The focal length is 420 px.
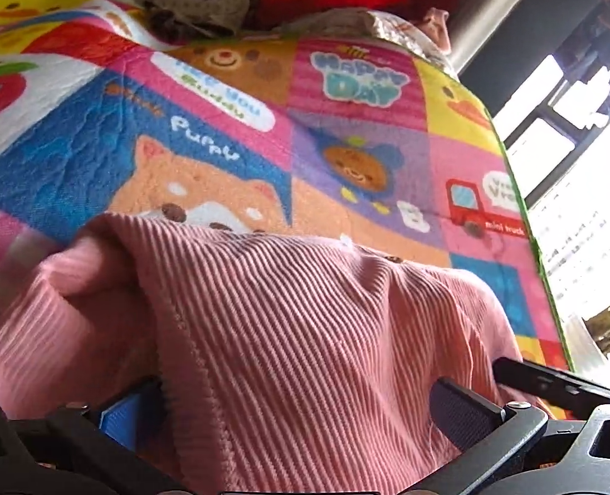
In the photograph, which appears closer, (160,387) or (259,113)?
(160,387)

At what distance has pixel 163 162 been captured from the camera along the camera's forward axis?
26.5 centimetres

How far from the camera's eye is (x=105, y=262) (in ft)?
0.444

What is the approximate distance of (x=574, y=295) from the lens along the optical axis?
228.2 cm

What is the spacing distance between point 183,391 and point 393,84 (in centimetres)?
55.9

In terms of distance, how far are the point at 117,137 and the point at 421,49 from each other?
80.2 cm

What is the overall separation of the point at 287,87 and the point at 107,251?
1.498ft

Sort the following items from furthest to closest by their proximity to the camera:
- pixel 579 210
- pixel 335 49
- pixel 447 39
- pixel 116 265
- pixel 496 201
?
pixel 579 210, pixel 447 39, pixel 335 49, pixel 496 201, pixel 116 265

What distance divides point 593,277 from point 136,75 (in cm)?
274.0

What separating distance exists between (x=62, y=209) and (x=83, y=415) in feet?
0.452

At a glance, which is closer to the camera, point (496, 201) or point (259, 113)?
point (259, 113)

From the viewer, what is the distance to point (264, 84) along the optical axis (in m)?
0.529

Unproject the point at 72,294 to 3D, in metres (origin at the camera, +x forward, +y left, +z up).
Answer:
(0.128, 0.080, -0.015)

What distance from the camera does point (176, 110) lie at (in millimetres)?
322

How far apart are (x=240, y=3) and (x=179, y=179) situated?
29.85 inches

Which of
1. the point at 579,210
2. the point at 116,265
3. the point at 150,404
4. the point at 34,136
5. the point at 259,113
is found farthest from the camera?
the point at 579,210

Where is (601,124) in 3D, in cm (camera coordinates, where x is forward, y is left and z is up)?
(229.7, -207.1, 90.7)

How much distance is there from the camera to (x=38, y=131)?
0.687 feet

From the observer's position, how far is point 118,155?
0.240m

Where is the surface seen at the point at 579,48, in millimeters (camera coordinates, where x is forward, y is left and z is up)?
(1917, -1659, 1243)

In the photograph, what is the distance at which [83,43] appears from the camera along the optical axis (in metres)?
0.318

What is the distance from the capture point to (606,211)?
2.225 m

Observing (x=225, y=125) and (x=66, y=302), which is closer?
(x=66, y=302)
